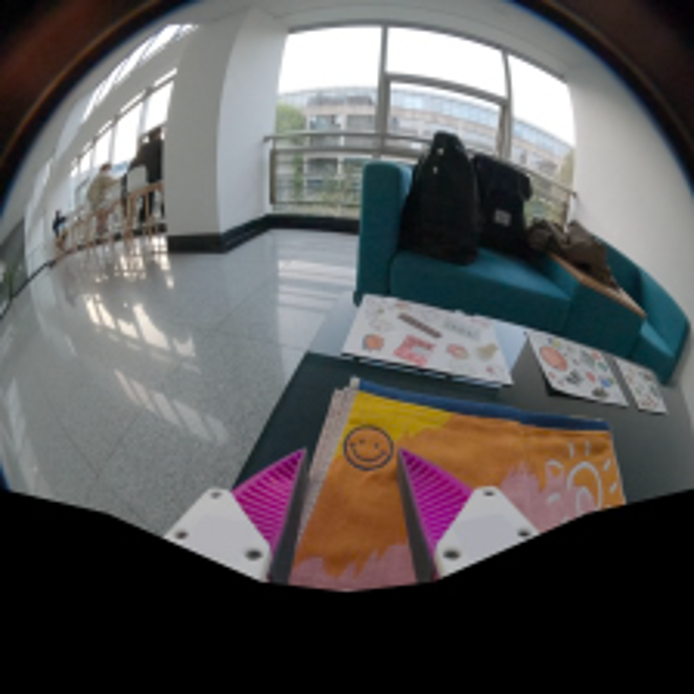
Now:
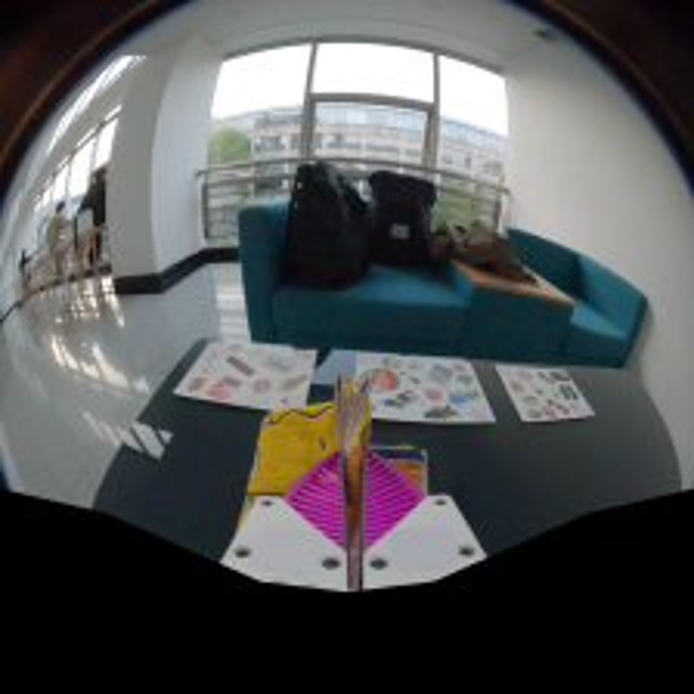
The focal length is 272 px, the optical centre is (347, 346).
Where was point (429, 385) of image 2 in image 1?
[584, 368]
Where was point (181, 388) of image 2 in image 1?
[351, 346]
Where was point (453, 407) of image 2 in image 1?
[605, 389]
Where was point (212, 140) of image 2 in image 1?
[276, 111]
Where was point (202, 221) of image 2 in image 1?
[269, 186]
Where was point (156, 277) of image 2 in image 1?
[218, 237]
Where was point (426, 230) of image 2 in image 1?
[525, 221]
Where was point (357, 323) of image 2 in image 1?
[478, 302]
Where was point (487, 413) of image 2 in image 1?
[622, 398]
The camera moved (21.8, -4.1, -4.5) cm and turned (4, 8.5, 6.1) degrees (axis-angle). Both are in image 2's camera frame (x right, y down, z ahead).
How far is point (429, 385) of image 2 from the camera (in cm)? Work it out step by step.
Same point in image 1: (584, 368)
Lens distortion: too large to triangulate
Depth: about 40.8 cm
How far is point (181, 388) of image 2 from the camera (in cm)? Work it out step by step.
Same point in image 1: (351, 346)
Lens distortion: too large to triangulate
Depth: about 36.3 cm
